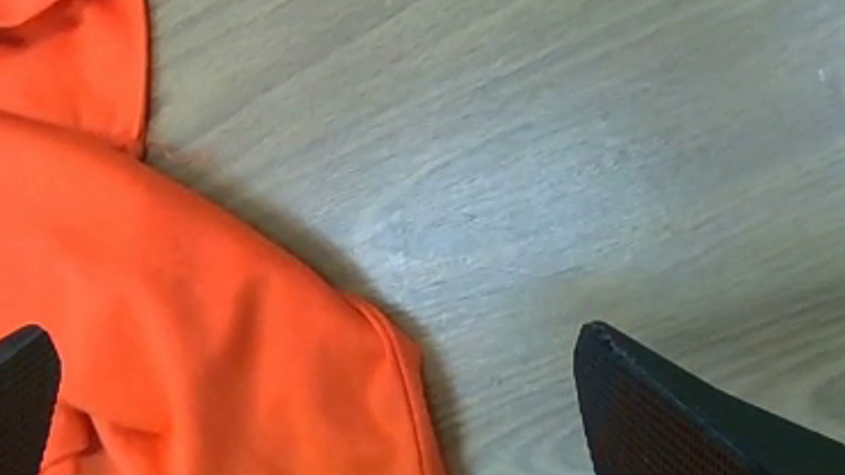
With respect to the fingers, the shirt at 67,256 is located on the left.
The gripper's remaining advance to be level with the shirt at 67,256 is eight centimetres.
